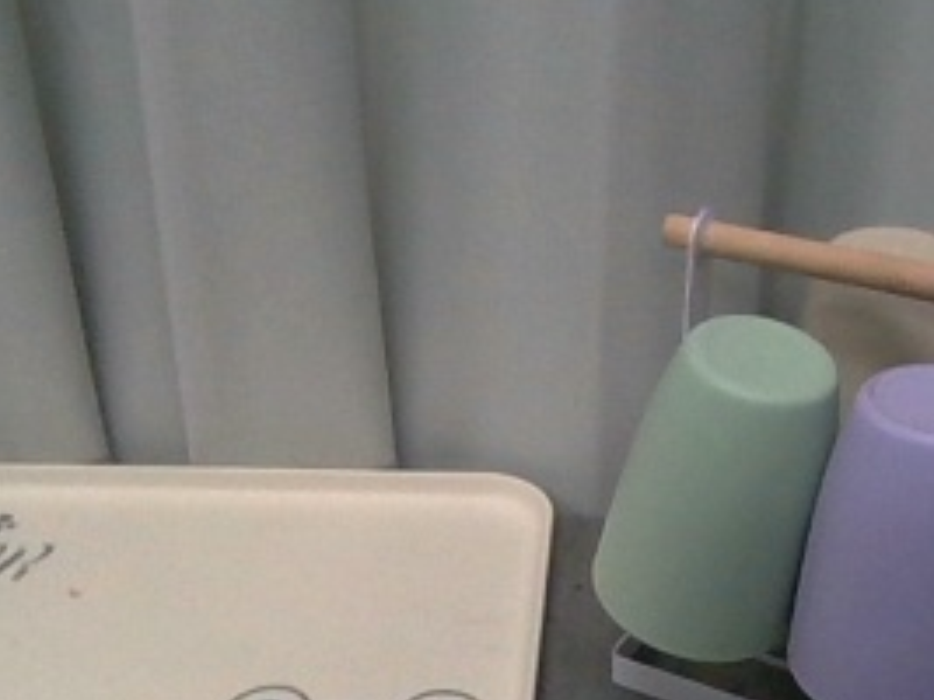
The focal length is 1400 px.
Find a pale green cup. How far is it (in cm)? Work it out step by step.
Position in the image: (697, 565)
Edge pixels: (675, 655), (759, 319)
Span in pixels = √((759 - 675)² + (655 - 319)²) = 346 px
True span ≈ 12.4 cm
Distance from the camera = focal length · true span / span in pixels = 1400 · 12.4 / 346 = 50.2 cm
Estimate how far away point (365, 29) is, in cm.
59.4
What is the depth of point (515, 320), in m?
0.645
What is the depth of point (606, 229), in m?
0.603
